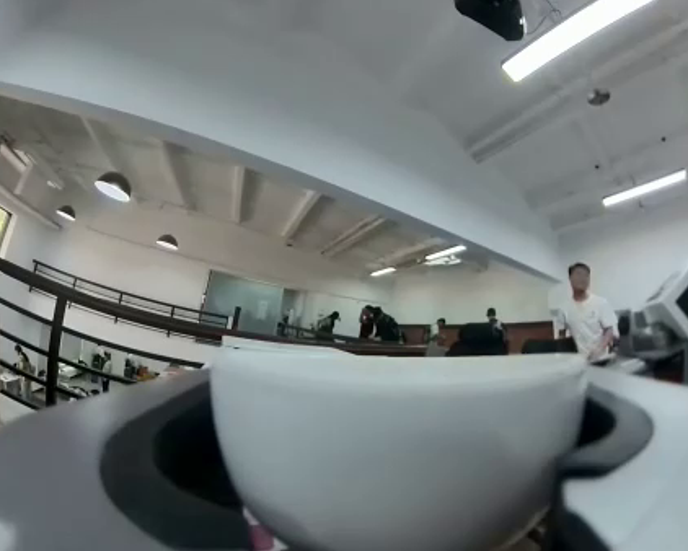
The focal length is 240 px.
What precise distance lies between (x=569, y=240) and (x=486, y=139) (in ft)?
10.11

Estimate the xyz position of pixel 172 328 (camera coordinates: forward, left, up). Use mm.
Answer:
(1346, 1012, -327)

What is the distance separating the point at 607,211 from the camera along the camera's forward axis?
2.84 meters

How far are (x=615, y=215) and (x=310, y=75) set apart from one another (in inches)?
215.00

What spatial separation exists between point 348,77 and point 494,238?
2542mm

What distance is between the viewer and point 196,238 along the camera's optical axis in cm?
564.2

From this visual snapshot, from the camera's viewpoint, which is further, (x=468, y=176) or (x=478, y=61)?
(x=468, y=176)

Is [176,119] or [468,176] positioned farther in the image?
[468,176]

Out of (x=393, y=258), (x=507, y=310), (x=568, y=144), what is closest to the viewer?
(x=568, y=144)

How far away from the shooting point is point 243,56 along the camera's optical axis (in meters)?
1.59

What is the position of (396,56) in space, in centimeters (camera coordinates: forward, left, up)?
(182.6, -44.8, 216.4)

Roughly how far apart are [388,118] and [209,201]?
5.03 m

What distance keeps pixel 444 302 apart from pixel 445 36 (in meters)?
5.22

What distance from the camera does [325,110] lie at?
1.88m

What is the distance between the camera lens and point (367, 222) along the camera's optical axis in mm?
5132

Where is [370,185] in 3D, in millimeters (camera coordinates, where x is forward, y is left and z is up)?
(1979, -216, 767)

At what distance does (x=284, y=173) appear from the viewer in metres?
1.76

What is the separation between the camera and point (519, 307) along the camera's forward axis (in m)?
4.33

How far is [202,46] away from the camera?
144.5 centimetres

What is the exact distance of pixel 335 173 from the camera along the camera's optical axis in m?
1.84

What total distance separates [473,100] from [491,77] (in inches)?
13.92

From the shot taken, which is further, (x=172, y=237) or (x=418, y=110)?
(x=172, y=237)

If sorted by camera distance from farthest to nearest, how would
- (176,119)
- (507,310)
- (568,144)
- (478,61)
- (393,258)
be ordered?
(393,258), (507,310), (568,144), (478,61), (176,119)
